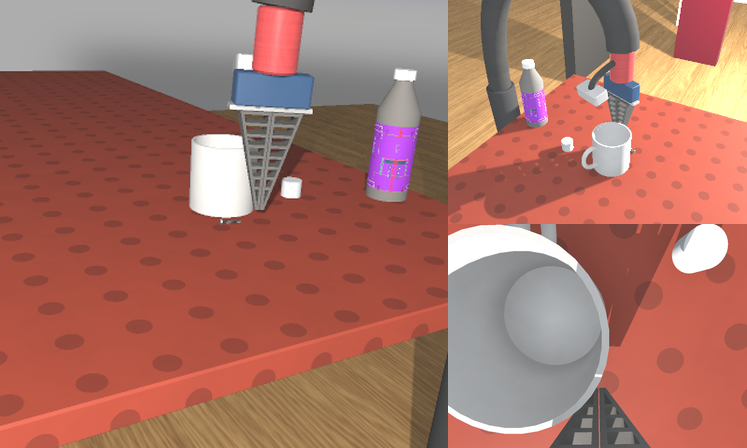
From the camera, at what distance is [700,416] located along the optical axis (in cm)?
18.5

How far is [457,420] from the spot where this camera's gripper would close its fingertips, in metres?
0.139

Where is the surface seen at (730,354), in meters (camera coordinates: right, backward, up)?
(0.112, -0.173, -0.016)

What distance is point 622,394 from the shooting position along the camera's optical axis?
0.600 ft

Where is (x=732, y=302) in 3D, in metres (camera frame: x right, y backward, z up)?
(0.108, -0.165, 0.027)

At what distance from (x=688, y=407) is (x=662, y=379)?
0.115ft

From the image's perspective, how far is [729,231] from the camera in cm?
15.5

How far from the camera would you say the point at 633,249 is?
0.522 ft

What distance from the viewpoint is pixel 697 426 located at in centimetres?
18.7

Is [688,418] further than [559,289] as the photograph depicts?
Yes

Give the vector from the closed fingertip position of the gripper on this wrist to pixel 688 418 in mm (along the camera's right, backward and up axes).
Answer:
(81, -22, -28)

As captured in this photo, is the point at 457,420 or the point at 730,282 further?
the point at 457,420

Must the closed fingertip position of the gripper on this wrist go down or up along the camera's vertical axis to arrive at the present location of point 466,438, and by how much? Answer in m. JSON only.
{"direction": "down", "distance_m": 0.052}

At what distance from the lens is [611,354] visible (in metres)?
0.176

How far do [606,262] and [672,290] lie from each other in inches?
2.28

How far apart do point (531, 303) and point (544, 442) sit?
13.1cm

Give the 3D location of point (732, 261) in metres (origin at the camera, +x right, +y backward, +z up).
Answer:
(0.104, -0.159, 0.058)

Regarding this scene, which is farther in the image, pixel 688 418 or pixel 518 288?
pixel 688 418

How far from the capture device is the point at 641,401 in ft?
0.602

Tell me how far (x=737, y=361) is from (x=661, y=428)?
0.088m

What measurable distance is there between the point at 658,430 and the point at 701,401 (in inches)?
1.83

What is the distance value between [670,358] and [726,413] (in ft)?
0.245

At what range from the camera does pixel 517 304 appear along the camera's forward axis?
0.166 meters

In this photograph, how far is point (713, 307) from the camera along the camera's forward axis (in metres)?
0.166

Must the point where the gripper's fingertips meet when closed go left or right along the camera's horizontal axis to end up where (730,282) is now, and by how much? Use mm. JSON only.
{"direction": "right", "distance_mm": 104}
